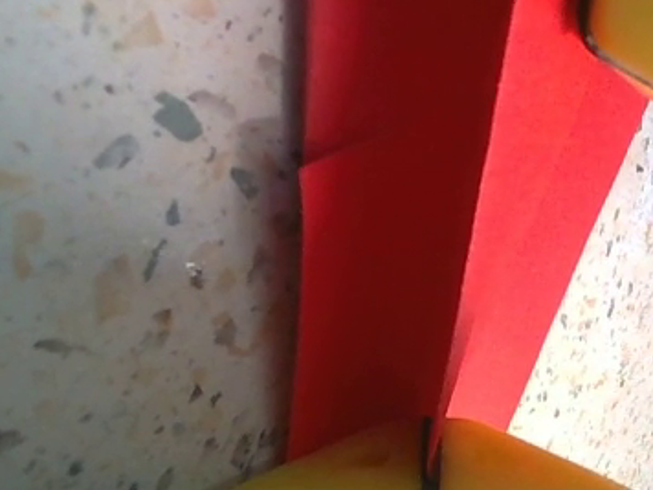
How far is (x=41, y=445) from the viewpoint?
6.1 cm

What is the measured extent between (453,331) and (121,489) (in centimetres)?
3.6

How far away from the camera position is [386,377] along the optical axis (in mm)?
83

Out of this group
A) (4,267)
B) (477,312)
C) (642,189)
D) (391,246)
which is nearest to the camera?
(4,267)

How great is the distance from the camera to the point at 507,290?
102mm

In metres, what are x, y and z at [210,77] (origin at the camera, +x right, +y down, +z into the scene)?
(-0.010, -0.014, 0.062)

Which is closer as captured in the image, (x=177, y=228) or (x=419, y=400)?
(x=177, y=228)

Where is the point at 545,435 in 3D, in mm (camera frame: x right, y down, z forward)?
(43, 37, 137)

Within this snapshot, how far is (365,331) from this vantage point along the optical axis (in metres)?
0.080

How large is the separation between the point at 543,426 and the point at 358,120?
3.55 inches

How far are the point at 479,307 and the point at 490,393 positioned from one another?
23 millimetres

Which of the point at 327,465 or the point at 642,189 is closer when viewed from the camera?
the point at 327,465

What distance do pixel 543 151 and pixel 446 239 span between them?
0.024 metres

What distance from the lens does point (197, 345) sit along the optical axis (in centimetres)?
6.9

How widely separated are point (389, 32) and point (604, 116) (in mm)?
49

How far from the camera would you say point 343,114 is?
69mm

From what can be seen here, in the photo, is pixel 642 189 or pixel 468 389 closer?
pixel 468 389

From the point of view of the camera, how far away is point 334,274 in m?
0.076

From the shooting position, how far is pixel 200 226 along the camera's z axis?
0.066 meters

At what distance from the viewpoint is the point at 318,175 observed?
0.232 ft

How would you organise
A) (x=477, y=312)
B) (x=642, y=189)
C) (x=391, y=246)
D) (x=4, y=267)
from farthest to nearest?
(x=642, y=189)
(x=477, y=312)
(x=391, y=246)
(x=4, y=267)

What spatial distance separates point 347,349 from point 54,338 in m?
0.032

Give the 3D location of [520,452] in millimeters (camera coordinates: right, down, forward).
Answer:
(21, 23, 78)
